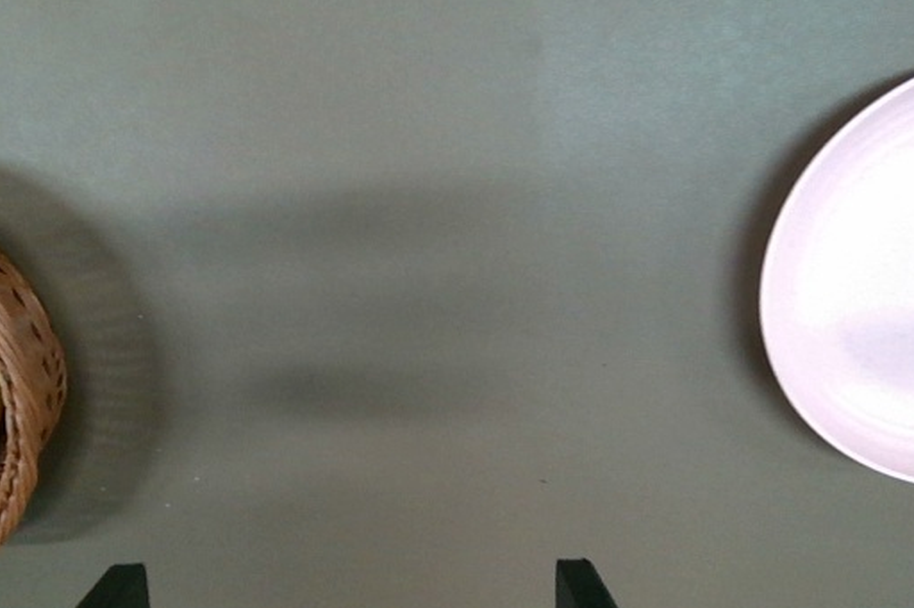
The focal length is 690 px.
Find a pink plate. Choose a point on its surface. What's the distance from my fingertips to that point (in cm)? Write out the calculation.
Where the fingertips would meet: at (353, 575), depth ≈ 16.4 cm
Pink plate: at (864, 266), depth ≈ 31.7 cm
Forward = object depth - fingertip depth = 31.7 - 16.4 = 15.3 cm
Right of the fingertips ≈ 22.7 cm
Down from the fingertips ≈ -8.6 cm
Total distance = sqrt(forward^2 + right^2 + down^2) = sqrt(15.3^2 + 22.7^2 + (-8.6)^2) = 28.7 cm
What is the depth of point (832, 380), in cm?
32.9
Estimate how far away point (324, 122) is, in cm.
35.6
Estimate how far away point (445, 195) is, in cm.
35.4
